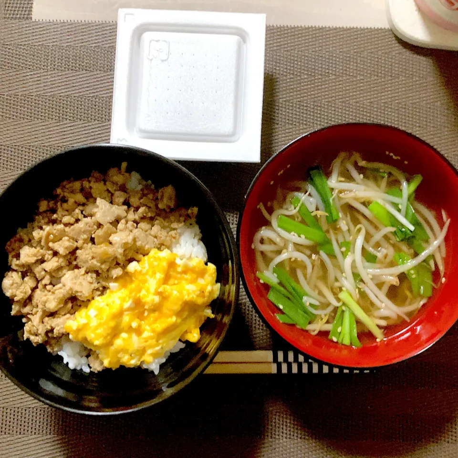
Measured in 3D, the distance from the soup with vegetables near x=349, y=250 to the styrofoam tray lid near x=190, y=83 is 15.4 centimeters.
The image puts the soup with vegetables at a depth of 42.9 centimeters.
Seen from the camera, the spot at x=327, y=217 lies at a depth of 42.7 centimeters.
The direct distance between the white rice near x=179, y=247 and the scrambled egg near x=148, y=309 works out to 4.3 centimeters.
